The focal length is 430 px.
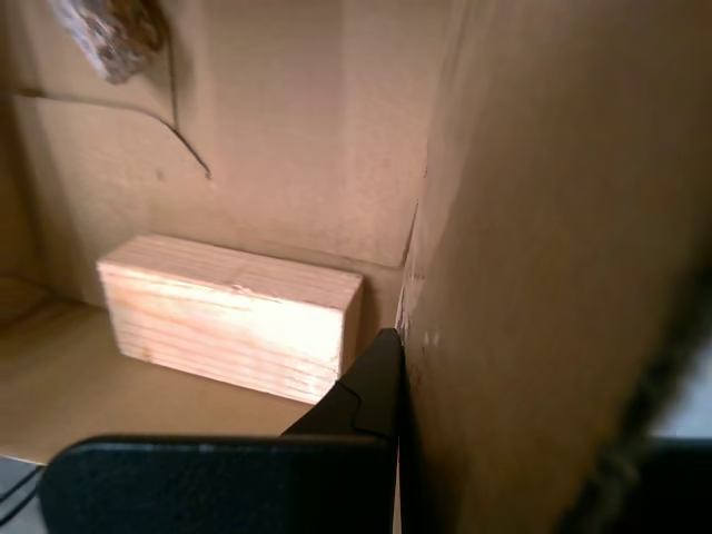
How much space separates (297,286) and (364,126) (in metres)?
0.084

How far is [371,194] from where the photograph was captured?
21.4cm

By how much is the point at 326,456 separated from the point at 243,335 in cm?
18.8

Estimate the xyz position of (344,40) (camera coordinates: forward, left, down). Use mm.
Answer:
(200, 9, -107)

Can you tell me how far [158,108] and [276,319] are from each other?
0.133 m

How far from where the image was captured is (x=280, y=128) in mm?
216

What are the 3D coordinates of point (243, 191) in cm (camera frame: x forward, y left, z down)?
(22.9, 6.4, -4.1)

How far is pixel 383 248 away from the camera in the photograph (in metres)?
0.219

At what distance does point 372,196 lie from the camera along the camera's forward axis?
8.42 inches

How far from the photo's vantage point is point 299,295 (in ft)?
0.666

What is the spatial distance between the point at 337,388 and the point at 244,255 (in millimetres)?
177

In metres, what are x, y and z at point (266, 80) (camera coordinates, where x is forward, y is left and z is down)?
(0.212, 0.048, -0.094)

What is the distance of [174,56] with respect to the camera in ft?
0.717

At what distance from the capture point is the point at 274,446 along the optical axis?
34mm

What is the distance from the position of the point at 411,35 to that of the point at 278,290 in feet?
0.432

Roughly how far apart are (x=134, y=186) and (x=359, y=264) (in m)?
0.137

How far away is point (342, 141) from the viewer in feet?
0.693

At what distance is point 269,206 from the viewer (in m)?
0.227
